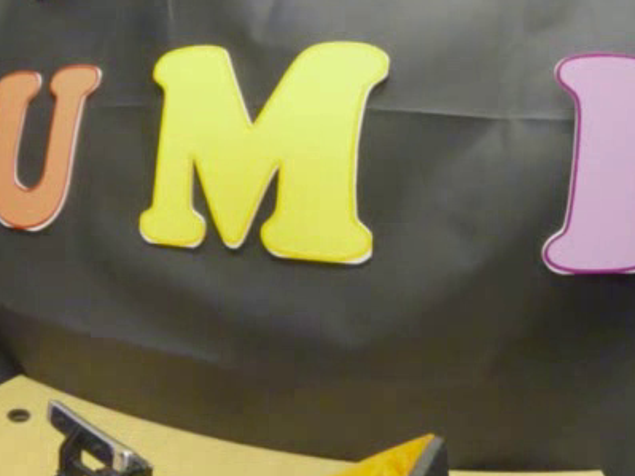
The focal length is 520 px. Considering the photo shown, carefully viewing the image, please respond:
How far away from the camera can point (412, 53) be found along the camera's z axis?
0.824 m

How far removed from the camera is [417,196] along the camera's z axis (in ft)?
2.716

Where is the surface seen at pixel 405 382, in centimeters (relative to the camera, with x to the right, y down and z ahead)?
(13.7, 28.2, 85.9)

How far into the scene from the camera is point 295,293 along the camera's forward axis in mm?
884

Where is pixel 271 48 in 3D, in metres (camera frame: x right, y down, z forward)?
(-0.116, -0.379, 0.905)

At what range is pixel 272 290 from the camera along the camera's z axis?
0.894 meters

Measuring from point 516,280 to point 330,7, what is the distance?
2.128 feet

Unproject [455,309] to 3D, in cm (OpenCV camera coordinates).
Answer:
(22.2, 13.3, 81.0)

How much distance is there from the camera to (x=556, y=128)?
741 millimetres

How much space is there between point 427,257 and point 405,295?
3.13 inches

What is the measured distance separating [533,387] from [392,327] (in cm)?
27.1

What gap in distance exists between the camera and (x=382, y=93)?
0.838m

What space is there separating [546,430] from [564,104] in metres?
0.651

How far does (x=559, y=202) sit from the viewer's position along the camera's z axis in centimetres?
74.5

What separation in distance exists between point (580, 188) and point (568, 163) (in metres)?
0.052

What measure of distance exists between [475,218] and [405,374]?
326 millimetres

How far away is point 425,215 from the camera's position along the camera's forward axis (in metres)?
0.824

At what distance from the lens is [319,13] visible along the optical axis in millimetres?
880

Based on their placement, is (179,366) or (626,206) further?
(179,366)
